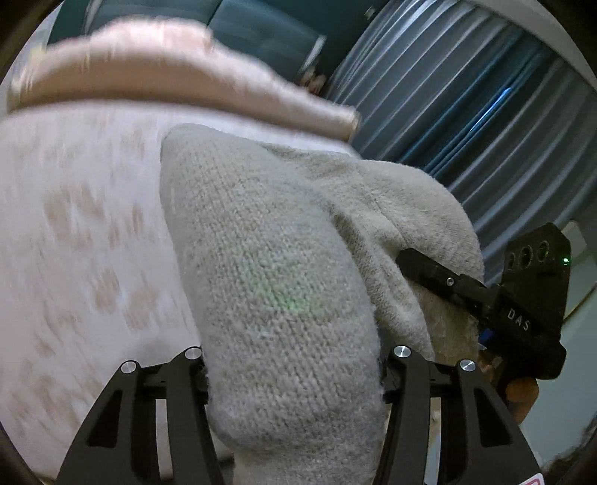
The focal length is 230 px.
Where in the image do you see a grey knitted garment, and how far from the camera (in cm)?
(269, 269), 7.5 cm

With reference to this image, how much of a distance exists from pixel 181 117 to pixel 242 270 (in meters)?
0.72

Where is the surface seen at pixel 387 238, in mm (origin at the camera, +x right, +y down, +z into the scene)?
(57, -8, 142)

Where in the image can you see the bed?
(75,243)

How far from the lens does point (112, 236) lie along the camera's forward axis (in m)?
0.26

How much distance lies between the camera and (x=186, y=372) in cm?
6.7

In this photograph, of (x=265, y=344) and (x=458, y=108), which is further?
(x=458, y=108)

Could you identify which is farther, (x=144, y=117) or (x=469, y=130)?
(x=469, y=130)

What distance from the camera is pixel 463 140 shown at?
3.431 ft

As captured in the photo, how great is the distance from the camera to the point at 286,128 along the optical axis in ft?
3.05

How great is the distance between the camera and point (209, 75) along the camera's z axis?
0.56m

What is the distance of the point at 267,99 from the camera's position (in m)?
0.75

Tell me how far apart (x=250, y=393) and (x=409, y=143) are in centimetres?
167.4

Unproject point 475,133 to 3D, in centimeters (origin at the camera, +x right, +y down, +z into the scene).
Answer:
(107.6, -72.0, 96.9)

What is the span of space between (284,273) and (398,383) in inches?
2.32

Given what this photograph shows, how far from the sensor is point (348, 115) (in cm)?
114.3

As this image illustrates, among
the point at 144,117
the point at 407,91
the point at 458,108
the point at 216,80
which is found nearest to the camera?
the point at 144,117

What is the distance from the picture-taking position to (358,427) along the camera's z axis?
2.38 inches

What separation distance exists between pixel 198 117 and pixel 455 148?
4.671 feet
